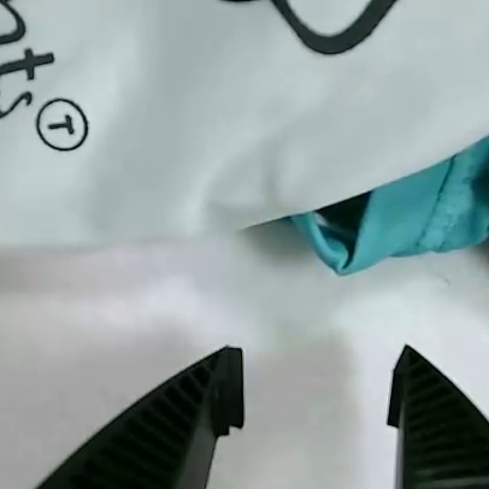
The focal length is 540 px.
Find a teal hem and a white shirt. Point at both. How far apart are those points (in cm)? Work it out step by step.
Teal hem: at (402, 217), depth ≈ 14.4 cm
White shirt: at (247, 109), depth ≈ 13.7 cm
Offset in the image plane ≈ 4.9 cm
Depth offset = 14.4 − 13.7 = 0.7 cm
Distance = √(offset in the image plane² + depth offset²) = √(4.9² + 0.7²) = 4.9 cm
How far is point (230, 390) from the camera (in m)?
0.12
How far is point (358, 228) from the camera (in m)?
0.14
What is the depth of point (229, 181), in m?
0.15
